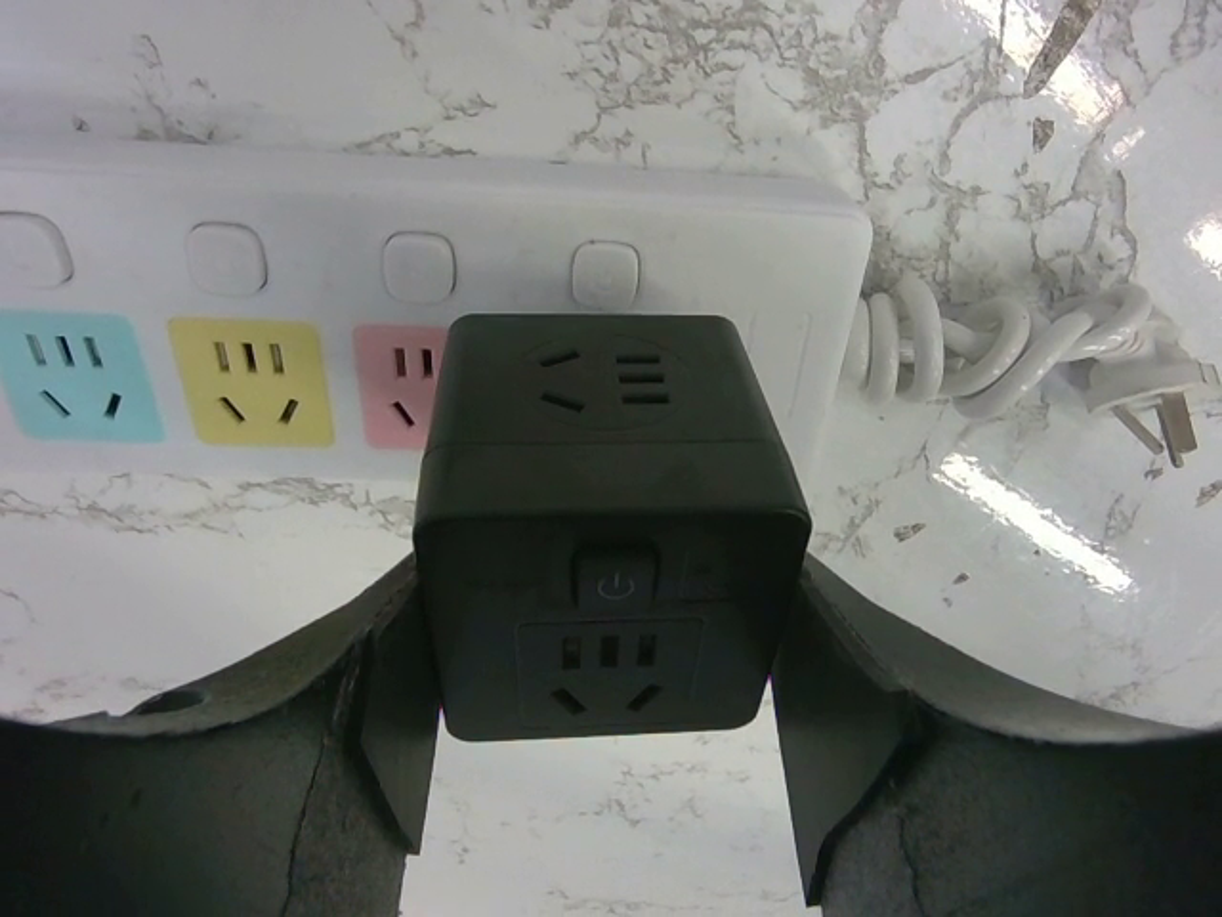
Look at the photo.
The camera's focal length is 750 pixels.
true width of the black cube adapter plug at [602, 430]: 5.7 cm
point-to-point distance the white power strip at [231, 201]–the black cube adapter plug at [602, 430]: 10.1 cm
